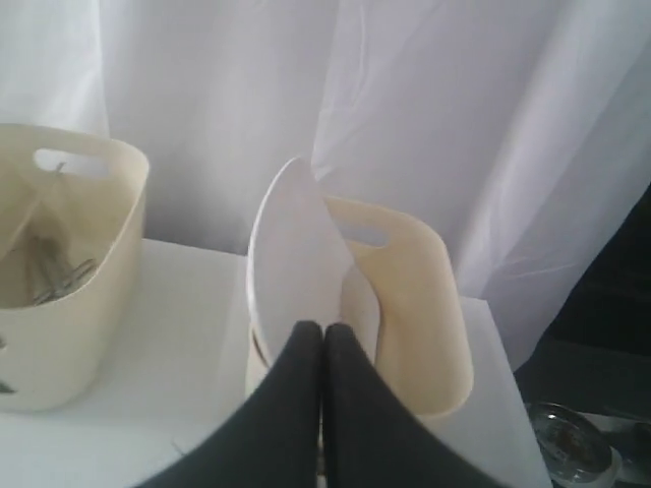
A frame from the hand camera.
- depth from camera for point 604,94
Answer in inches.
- about 22.1 inches
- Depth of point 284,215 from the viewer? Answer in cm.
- about 47.2 centimetres
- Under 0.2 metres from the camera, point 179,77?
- nope
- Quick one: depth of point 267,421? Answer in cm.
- about 7.5 centimetres
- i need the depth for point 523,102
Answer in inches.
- about 23.2 inches
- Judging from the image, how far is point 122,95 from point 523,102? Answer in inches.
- about 18.3 inches
